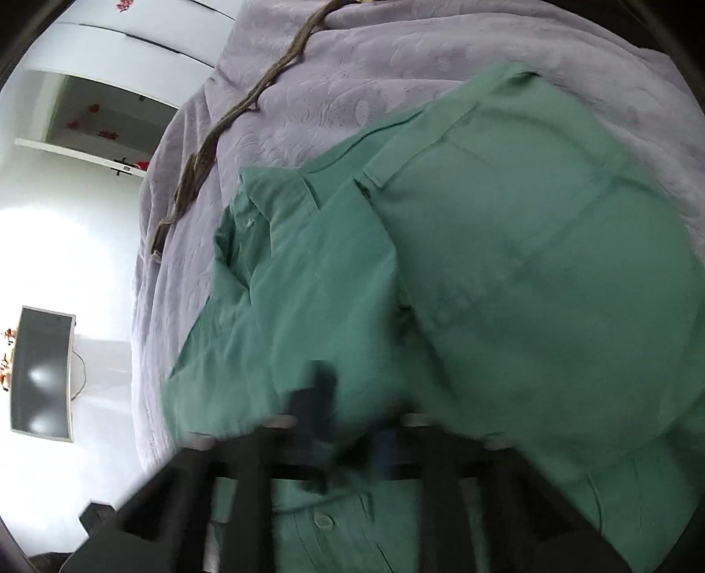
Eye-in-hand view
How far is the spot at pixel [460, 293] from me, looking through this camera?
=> 12.3 cm or so.
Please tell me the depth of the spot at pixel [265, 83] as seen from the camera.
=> About 34.2 cm.
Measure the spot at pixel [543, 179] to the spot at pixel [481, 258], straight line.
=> Close to 5.7 cm.
